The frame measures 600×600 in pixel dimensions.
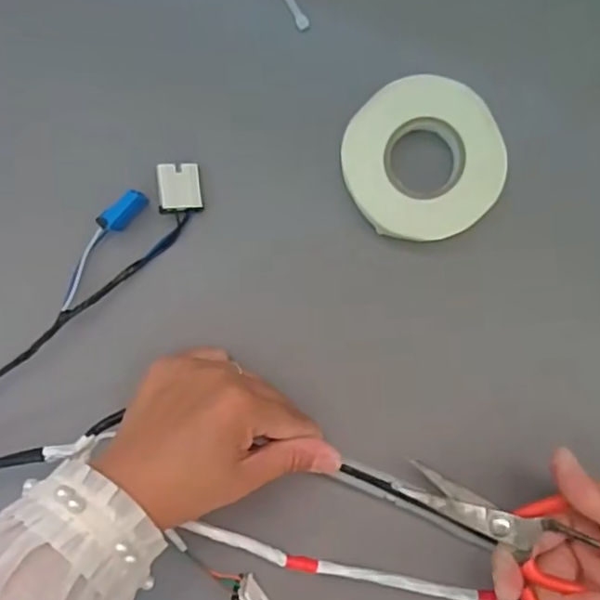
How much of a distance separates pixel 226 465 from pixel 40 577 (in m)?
0.097

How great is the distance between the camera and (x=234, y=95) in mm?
390

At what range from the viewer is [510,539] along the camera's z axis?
13.65 inches

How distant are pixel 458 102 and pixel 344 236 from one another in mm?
95

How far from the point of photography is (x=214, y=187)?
391mm

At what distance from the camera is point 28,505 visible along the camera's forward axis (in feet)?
1.022

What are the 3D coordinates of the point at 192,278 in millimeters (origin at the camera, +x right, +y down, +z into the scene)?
(-63, -13, 391)

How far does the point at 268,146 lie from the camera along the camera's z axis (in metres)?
0.389

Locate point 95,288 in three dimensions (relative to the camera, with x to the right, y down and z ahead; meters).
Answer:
(-0.120, -0.007, 0.390)

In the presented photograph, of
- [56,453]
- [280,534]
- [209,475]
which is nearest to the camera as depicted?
[209,475]

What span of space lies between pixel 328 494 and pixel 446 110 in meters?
0.248

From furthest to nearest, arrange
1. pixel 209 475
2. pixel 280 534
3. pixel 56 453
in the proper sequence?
pixel 280 534, pixel 56 453, pixel 209 475

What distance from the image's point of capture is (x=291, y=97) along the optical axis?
38.6 cm

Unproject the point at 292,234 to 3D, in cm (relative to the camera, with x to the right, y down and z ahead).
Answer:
(-0.5, -3.8, 39.1)

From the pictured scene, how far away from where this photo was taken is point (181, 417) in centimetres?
33.6

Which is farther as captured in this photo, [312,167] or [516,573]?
[312,167]

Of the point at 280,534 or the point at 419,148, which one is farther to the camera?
the point at 280,534

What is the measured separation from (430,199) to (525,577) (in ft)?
0.678

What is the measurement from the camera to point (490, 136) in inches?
14.05

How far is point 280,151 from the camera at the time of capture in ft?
1.277

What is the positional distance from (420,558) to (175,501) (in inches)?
7.12
